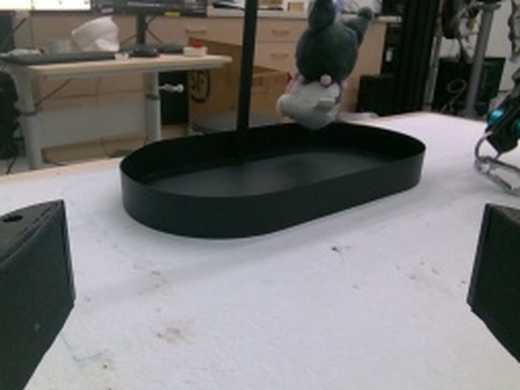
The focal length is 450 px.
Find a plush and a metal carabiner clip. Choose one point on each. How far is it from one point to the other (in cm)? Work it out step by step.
Plush: pixel (329, 40), depth ≈ 41.8 cm
Metal carabiner clip: pixel (488, 163), depth ≈ 43.4 cm
Offset in the image plane ≈ 19.6 cm
Depth offset = 43.4 - 41.8 = 1.6 cm
Straight-line distance = √(offset in the image plane² + depth offset²) = √(19.6² + 1.6²) = 19.7 cm
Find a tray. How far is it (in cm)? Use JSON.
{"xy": [214, 185], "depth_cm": 39.1}
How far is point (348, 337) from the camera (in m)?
0.21
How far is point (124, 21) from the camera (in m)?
1.99
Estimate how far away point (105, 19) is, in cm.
177.4
